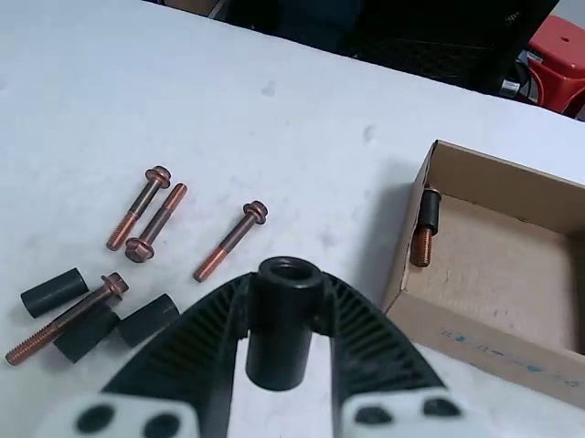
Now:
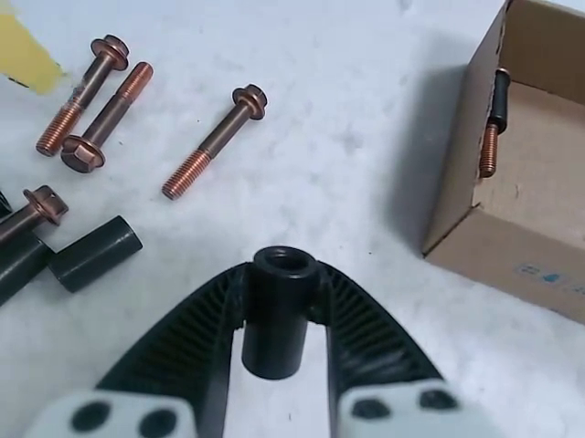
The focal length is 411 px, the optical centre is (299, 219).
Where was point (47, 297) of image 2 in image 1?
[113, 352]
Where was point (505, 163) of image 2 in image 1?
[439, 257]
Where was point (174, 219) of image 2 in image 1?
[201, 296]
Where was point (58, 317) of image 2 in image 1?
[121, 365]
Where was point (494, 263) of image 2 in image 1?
[422, 328]
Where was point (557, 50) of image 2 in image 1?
[472, 177]
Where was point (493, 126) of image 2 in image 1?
[428, 230]
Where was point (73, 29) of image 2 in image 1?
[130, 158]
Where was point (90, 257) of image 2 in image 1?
[147, 323]
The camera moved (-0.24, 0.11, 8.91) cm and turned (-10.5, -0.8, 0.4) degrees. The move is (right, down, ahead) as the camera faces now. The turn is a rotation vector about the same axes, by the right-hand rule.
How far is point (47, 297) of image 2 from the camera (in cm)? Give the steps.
In image 1: (113, 352)
Lens distortion: small
With the camera's turn undone = (113, 352) rotated by (10.5, 0.8, -0.4) degrees = (128, 273)
Disparity in x = 128 − 47 = 81 px
Pixels from centre = 128 − 299 = -171 px
Depth = (focal length × move right − pixels from centre × move ahead) / disparity = (411 × (-0.24) − (-171) × 8.91) / 81 = (-98.64 − (-1523.61)) / 81 = 1424.97 / 81 = 17.6 cm
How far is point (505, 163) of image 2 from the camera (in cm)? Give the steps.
In image 1: (439, 257)
Lens distortion: small
With the camera's turn undone = (439, 257) rotated by (10.5, 0.8, -0.4) degrees = (445, 180)
Disparity in x = 445 − 505 = -60 px
Pixels from centre = 445 − 299 = 146 px
Depth = (focal length × move right − pixels from centre × move ahead) / disparity = (411 × (-0.24) − 146 × 8.91) / (-60) = (-98.64 − 1300.86) / (-60) = -1399.5 / (-60) = 23.3 cm
